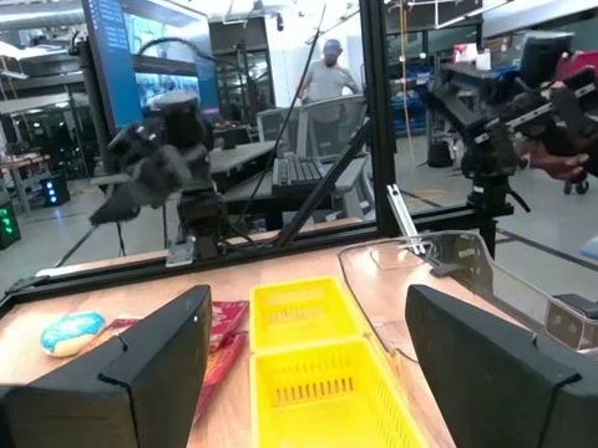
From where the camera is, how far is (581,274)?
2.206 metres

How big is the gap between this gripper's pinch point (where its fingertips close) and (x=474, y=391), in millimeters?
45

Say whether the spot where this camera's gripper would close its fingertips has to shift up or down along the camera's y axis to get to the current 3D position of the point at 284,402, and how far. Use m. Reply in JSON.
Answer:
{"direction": "down", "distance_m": 0.156}

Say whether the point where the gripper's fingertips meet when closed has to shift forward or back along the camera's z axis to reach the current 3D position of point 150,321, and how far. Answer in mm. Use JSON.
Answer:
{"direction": "back", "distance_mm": 30}

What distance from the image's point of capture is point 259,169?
137.4cm

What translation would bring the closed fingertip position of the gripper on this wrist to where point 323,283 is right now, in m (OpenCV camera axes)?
(0.029, 0.058, 0.428)

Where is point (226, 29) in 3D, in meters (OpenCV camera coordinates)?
(-0.811, -2.158, 4.424)

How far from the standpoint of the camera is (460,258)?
2.202 ft

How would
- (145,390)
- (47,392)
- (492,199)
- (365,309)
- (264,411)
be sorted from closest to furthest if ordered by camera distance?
(47,392), (145,390), (264,411), (365,309), (492,199)

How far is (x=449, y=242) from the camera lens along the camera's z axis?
695 mm

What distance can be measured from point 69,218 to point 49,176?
24.00 inches

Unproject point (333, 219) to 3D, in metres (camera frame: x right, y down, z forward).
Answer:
(0.075, -0.009, 0.920)

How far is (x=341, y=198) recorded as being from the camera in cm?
97.0

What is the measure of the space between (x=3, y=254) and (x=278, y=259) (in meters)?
4.415

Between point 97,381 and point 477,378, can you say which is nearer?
point 97,381

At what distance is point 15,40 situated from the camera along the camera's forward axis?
4.635m

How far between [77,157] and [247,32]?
2.703 meters

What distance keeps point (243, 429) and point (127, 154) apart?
1.281ft

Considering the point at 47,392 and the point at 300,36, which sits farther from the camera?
the point at 300,36

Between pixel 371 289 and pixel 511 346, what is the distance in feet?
1.817

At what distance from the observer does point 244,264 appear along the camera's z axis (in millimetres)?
771

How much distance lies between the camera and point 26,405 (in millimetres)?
36

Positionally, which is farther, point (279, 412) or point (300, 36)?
point (300, 36)

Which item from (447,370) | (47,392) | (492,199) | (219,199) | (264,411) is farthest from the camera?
(492,199)

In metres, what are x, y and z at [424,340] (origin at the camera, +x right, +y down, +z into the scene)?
(0.030, 0.028, 0.098)

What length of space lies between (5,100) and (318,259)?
559.0cm

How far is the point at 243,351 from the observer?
48.9 cm
